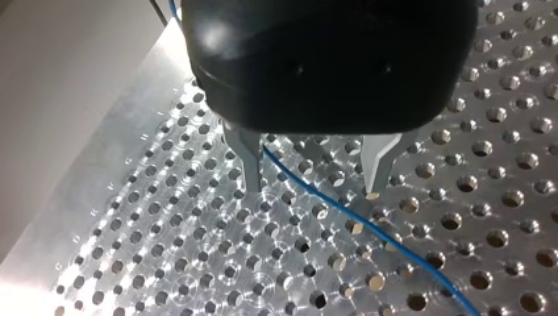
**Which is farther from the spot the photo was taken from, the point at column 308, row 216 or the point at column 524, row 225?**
The point at column 308, row 216.

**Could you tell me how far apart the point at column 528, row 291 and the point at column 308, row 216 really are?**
103 mm.

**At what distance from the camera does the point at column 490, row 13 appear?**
225 mm.

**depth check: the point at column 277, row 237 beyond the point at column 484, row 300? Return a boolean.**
True

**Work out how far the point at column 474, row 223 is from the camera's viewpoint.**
183 mm.

